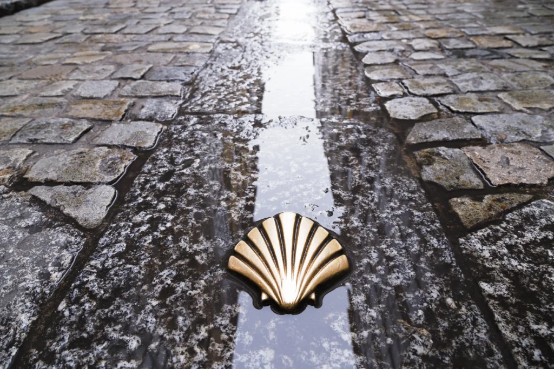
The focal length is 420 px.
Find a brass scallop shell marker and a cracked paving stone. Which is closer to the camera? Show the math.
Brass scallop shell marker: at (289, 259), depth: about 42.1 cm
Cracked paving stone: at (82, 165), depth: about 58.2 cm
Comparison: 42.1 < 58.2
Answer: brass scallop shell marker
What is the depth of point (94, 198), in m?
0.522
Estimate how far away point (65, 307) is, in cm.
39.6
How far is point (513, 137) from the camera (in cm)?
61.6
